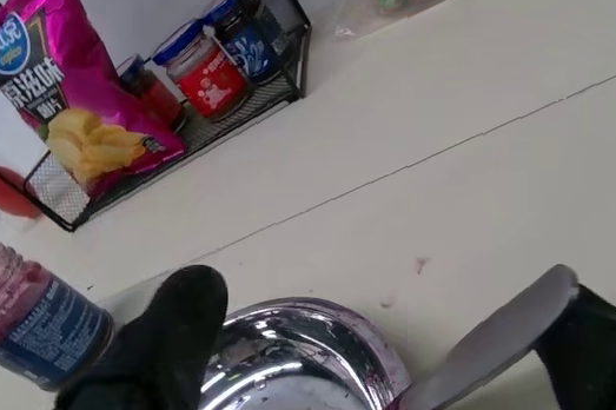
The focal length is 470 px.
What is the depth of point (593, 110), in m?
0.197
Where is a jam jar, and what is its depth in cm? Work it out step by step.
Pixel: (25, 322)
Endpoints: (1, 365), (52, 273)
Size in the image = √((52 - 1)² + (365 - 273)²) = 105 px
Real size ≈ 5.5 cm
Depth = focal length × real size / size in the image = 470 × 5.5 / 105 = 24.6 cm
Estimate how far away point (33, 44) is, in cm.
38.6
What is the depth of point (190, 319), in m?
0.085
